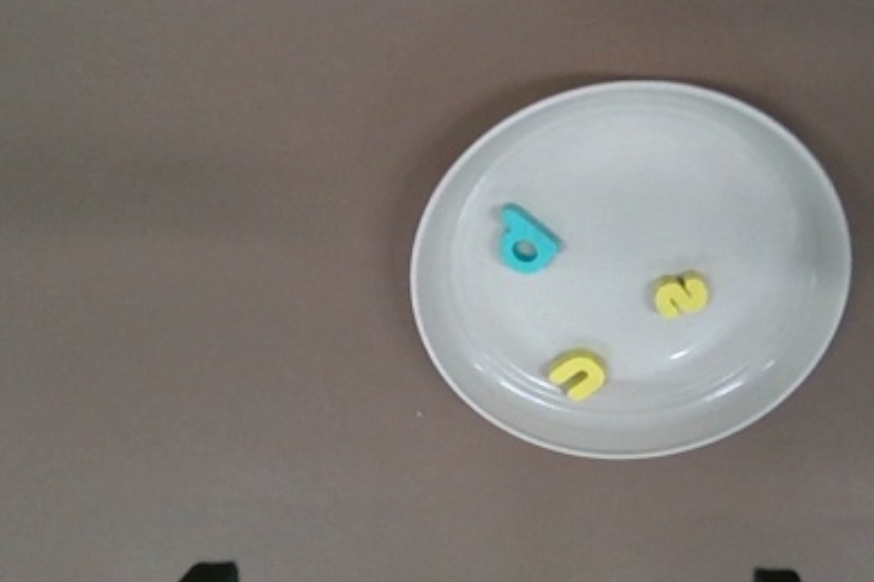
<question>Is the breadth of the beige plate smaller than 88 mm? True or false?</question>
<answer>False</answer>
